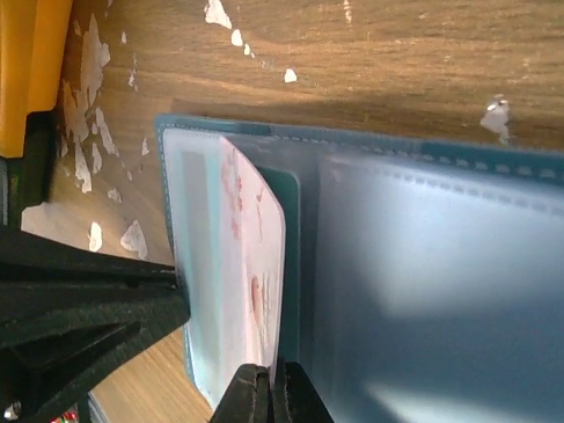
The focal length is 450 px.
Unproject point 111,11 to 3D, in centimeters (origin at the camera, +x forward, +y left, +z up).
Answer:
(18.0, 6.8, 7.9)

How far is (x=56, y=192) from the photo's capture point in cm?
31.7

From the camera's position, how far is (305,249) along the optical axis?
97mm

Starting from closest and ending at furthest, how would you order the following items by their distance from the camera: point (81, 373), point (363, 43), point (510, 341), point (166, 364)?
point (510, 341) < point (363, 43) < point (81, 373) < point (166, 364)

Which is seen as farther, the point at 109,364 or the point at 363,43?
the point at 109,364

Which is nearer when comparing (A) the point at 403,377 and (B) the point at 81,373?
(A) the point at 403,377

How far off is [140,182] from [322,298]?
119mm

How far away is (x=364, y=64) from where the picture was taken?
89 millimetres

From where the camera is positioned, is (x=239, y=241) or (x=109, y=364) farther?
(x=109, y=364)

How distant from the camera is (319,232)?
0.092 metres

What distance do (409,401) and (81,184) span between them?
235 mm

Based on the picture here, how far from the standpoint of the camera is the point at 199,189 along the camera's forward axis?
12.4cm

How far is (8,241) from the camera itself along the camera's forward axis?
145 millimetres

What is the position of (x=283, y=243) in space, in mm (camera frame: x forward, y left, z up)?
(88, 0, -6)

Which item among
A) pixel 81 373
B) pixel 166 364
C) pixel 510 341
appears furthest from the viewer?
pixel 166 364

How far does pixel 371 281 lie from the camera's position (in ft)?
0.267

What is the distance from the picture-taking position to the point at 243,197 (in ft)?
0.333

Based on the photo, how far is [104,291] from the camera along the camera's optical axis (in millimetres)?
135

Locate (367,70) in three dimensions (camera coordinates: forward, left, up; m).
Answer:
(0.088, -0.016, 0.027)

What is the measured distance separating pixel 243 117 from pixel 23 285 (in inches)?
3.13

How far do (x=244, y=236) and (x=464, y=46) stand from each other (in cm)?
5.7

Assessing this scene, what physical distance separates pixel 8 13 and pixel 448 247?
187mm
